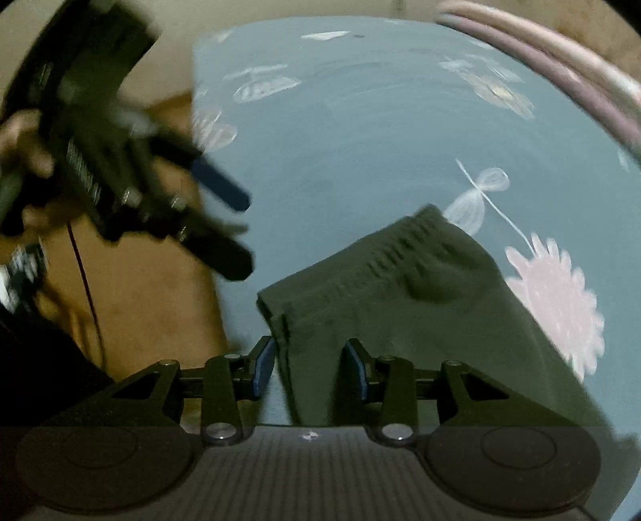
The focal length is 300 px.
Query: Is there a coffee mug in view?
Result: No, there isn't one.
Query: depth from camera for the garment at (401, 305)
(in cm) Roughly is fine. Answer in a sentence.
Result: The garment at (401, 305) lies at roughly 20 cm from the camera.
Query: What distance is the point at (275, 260) from the camera at in cm? Roughly is fine. Answer in a sentence.
Result: From the lens, the point at (275, 260) is about 25 cm away.
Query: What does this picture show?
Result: A dark green garment lies on a blue surface with a floral pattern, with black gripper jaws in front of it and another black gripper held by a hand on the left.
